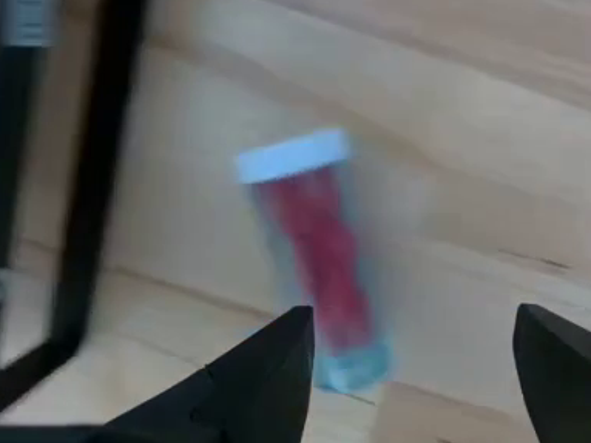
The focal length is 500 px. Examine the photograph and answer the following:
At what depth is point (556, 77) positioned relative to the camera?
0.117 meters

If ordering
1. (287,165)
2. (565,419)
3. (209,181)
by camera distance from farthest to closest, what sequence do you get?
(209,181) > (287,165) > (565,419)

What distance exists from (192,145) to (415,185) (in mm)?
60

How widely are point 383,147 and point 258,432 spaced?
81mm

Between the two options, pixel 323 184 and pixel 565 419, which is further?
pixel 323 184

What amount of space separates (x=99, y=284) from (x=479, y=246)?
0.108m

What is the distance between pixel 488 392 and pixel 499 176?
6.3 cm

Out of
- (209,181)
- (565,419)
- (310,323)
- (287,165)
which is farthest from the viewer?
(209,181)

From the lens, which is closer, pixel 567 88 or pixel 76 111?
pixel 567 88

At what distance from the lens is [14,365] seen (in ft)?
0.440

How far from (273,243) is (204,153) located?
0.098 feet

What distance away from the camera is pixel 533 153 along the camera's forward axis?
122 mm

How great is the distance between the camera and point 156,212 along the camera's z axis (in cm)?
14.4

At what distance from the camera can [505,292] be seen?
131mm

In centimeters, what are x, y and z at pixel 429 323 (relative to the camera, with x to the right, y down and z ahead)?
(3.8, 2.9, 13.6)

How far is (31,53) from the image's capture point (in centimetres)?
9.7

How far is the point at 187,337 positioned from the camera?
150 millimetres

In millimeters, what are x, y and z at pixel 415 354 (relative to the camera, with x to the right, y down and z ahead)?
(35, 38, 139)

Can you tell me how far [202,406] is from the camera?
0.064m

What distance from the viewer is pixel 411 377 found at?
0.141 meters

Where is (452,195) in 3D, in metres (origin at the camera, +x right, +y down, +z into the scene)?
(0.042, -0.007, 0.128)

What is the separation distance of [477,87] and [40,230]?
0.410ft
